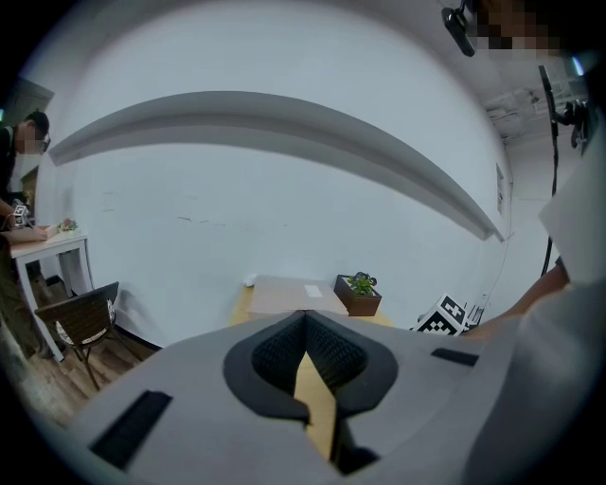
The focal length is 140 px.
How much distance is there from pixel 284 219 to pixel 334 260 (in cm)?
30.2

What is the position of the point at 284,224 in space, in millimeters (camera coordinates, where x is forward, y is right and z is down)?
(597, -81, -77)

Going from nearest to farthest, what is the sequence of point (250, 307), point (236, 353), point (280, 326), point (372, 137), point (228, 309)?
point (236, 353) → point (280, 326) → point (250, 307) → point (372, 137) → point (228, 309)

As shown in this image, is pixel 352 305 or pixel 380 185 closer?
pixel 352 305

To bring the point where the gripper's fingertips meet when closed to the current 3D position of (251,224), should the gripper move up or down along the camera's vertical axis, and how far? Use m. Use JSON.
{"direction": "up", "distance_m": 0.129}

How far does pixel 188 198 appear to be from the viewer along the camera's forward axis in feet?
1.667

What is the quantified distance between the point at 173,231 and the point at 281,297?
22.57 inches

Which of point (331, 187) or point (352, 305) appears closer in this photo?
point (352, 305)

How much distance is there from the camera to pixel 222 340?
0.063 m

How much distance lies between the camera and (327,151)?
55.6 centimetres

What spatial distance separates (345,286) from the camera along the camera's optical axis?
0.585 m

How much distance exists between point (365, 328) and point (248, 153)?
0.664m

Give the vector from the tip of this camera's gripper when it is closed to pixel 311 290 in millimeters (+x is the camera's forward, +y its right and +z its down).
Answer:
(439, 25, 134)

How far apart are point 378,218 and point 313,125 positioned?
1.701ft

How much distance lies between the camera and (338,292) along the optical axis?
2.102ft

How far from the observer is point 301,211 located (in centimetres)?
59.6

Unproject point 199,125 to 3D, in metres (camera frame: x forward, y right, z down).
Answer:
(0.444, -0.468, -0.529)

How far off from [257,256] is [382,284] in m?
0.686

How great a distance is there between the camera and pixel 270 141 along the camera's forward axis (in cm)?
51.5

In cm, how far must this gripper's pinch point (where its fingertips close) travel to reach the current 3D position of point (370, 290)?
50.9

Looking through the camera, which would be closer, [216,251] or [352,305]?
[352,305]

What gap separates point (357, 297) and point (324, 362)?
46.9cm

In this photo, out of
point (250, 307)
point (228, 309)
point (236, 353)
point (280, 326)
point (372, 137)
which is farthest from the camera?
point (228, 309)

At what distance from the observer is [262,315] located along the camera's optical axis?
0.372 metres

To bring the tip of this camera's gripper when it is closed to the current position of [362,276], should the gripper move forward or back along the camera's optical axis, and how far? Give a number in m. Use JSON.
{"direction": "forward", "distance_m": 0.440}

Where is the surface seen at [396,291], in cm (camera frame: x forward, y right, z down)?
(76.9, 57.1, 29.8)

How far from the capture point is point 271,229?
0.591 meters
